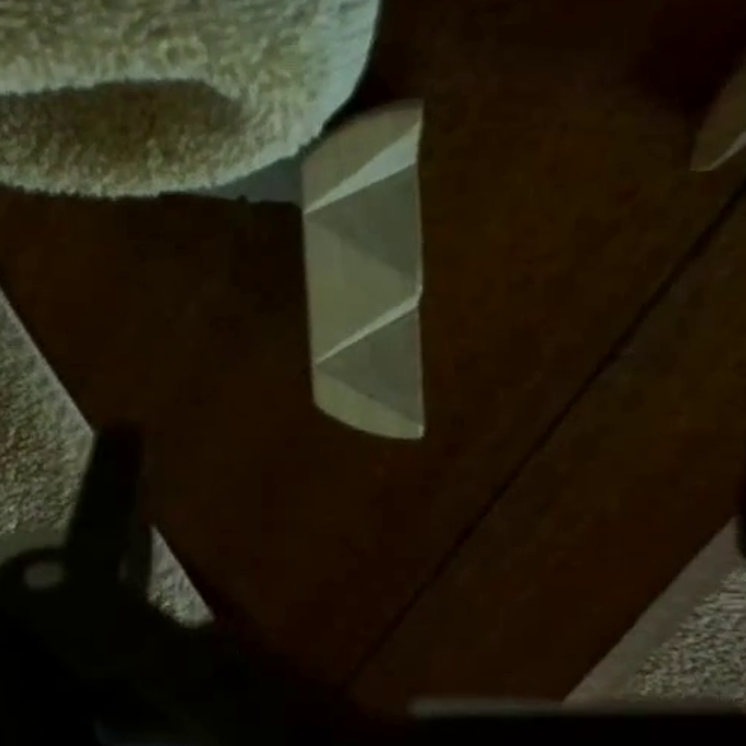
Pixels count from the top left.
- open gripper how much for the paler block at (366, 283)? (in cm)
= 2.3
- Along the viewing direction, how far away is the paler block at (366, 283)? (in cm)
= 21.9
